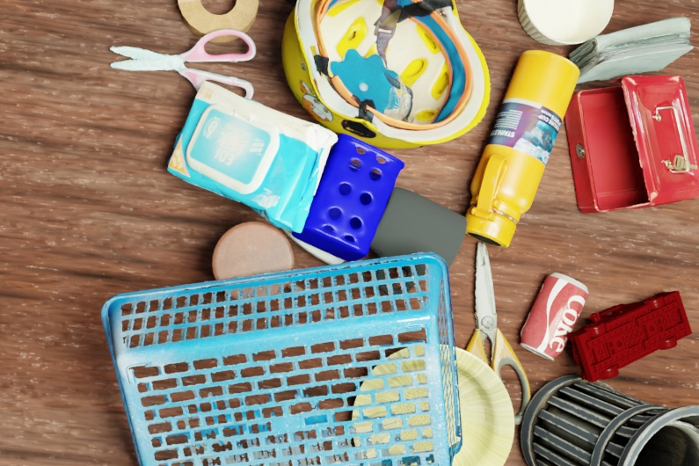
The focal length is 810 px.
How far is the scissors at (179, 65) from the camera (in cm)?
94.2
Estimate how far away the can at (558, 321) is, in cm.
97.3
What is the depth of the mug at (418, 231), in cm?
93.5
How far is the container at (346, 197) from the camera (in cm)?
90.3
